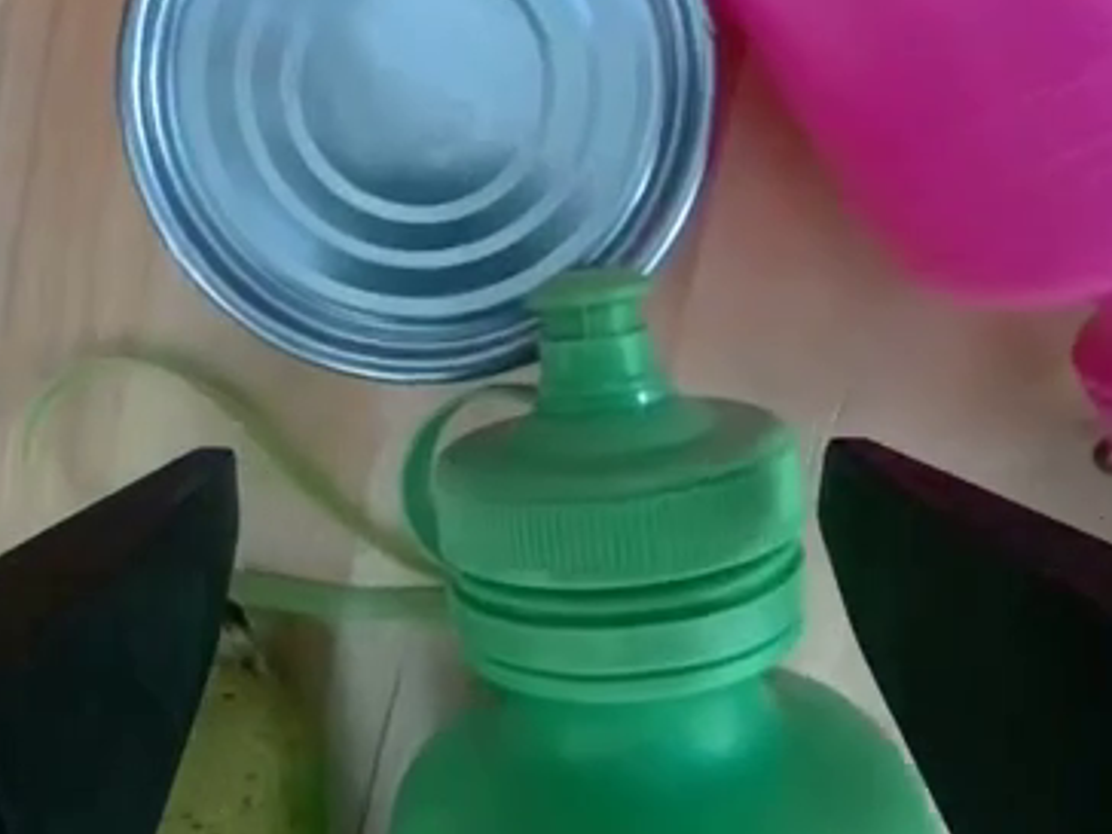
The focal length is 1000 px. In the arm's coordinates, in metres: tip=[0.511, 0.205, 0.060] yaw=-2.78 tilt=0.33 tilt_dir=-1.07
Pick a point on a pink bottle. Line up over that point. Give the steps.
Pink bottle: pixel (1076, 32)
Where the gripper would land: (556, 495)
Offset right in the picture: about 0.059 m
Offset up in the picture: about 0.052 m
Picture right, in the arm's axes = (cos(yaw), sin(yaw)) = (cos(-2.78), sin(-2.78)) = (-0.935, -0.354)
Picture up, in the arm's axes = (-sin(yaw), cos(yaw)) = (0.354, -0.935)
Move = offset right * picture right + offset up * picture up = 0.059 * (-0.935, -0.354) + 0.052 * (0.354, -0.935) = (-0.037, -0.070) m
Target = tip + move = (0.511, 0.205) + (-0.037, -0.070) = (0.474, 0.135) m
Distance to move = sqrt((-0.037)^2 + (-0.070)^2) = 0.079 m
Lined up before moving (within 0.02 m)? 0.079 >= 0.02, so no
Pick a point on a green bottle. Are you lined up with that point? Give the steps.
Green bottle: pixel (633, 612)
Where the gripper would land: (556, 495)
Offset right in the picture: about 0.009 m
Offset up in the picture: about -0.014 m
Picture right, in the arm's axes = (cos(yaw), sin(yaw)) = (cos(-2.78), sin(-2.78)) = (-0.935, -0.354)
Picture up, in the arm's axes = (-sin(yaw), cos(yaw)) = (0.354, -0.935)
Move = offset right * picture right + offset up * picture up = 0.009 * (-0.935, -0.354) + (-0.014) * (0.354, -0.935) = (-0.013, 0.010) m
Target = tip + move = (0.511, 0.205) + (-0.013, 0.010) = (0.498, 0.215) m
Distance to move = sqrt((-0.013)^2 + 0.010^2) = 0.016 m
Lined up (within 0.02 m)? 0.016 < 0.02, so yes
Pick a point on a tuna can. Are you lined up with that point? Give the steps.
Tuna can: pixel (420, 77)
Where the gripper would land: (556, 495)
Offset right in the picture: about -0.018 m
Offset up in the picture: about 0.053 m
Picture right, in the arm's axes = (cos(yaw), sin(yaw)) = (cos(-2.78), sin(-2.78)) = (-0.935, -0.354)
Picture up, in the arm's axes = (-sin(yaw), cos(yaw)) = (0.354, -0.935)
Move = offset right * picture right + offset up * picture up = -0.018 * (-0.935, -0.354) + 0.053 * (0.354, -0.935) = (0.036, -0.043) m
Target = tip + move = (0.511, 0.205) + (0.036, -0.043) = (0.547, 0.162) m
Distance to move = sqrt(0.036^2 + (-0.043)^2) = 0.056 m
Lined up (within 0.02 m)? 0.056 >= 0.02, so no
